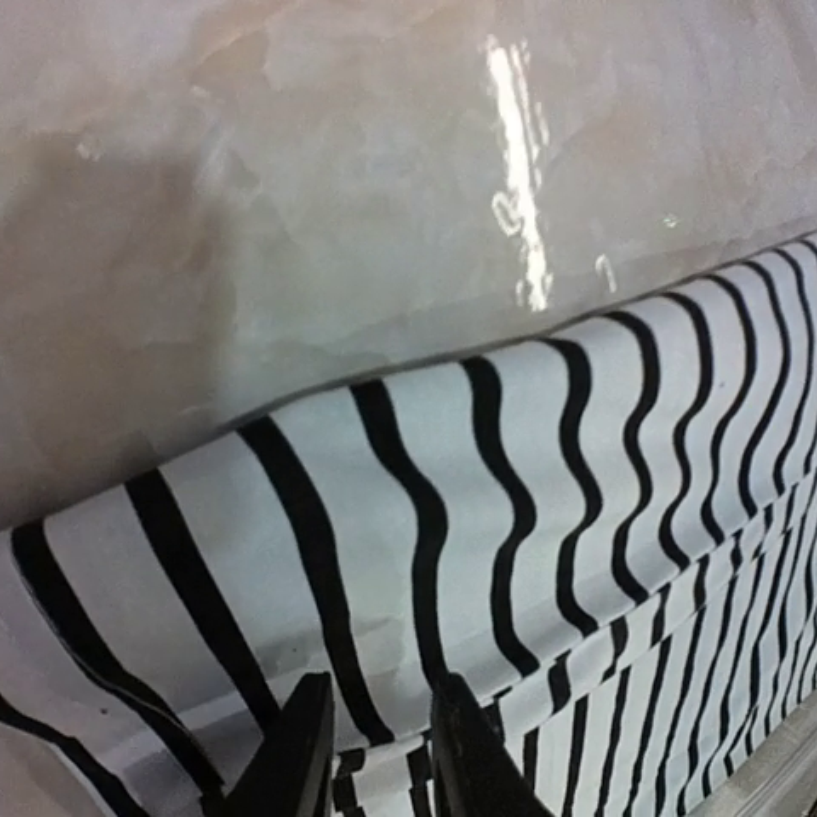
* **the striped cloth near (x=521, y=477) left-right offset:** right: 2.6 centimeters
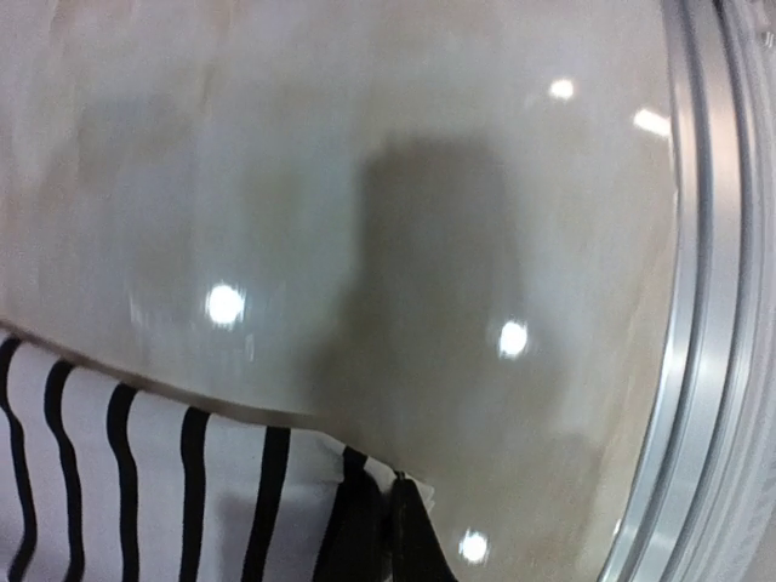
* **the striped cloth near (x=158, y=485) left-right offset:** left: 5.9 centimeters
